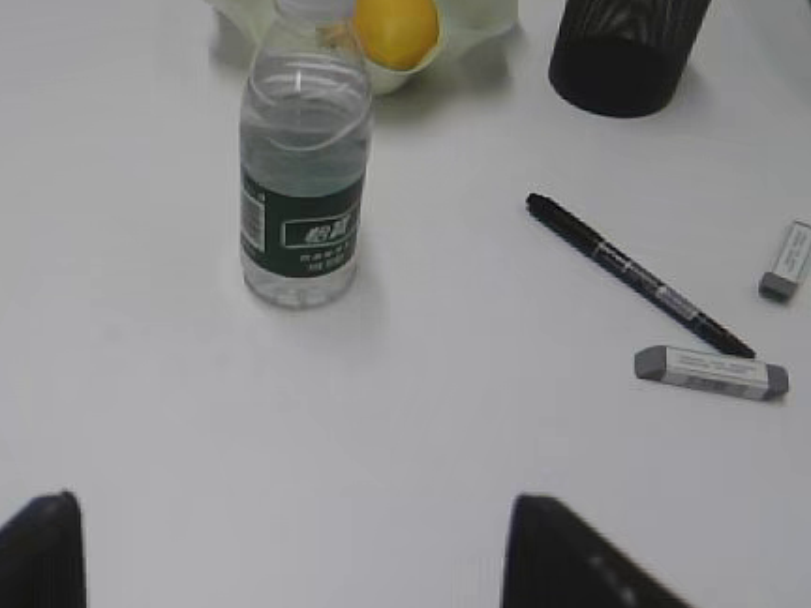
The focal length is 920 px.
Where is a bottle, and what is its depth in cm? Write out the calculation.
Location: (305, 107)
Opposite edges: (241, 124), (370, 124)
Apparent size = 370 - 241 = 129 px
Actual size ≈ 5.5 cm
Distance = focal length * actual size / apparent size = 920 * 5.5 / 129 = 39.2 cm
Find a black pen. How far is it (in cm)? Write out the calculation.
Location: (577, 233)
Opposite edges: (527, 197), (750, 357)
Apparent size = sqrt((750 - 527)^2 + (357 - 197)^2) = 274 px
Actual size ≈ 13.8 cm
Distance = focal length * actual size / apparent size = 920 * 13.8 / 274 = 46.3 cm
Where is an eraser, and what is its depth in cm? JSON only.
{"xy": [718, 374], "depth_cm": 42.9}
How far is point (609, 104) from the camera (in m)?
0.562
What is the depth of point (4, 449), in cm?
40.8
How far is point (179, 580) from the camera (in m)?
0.369
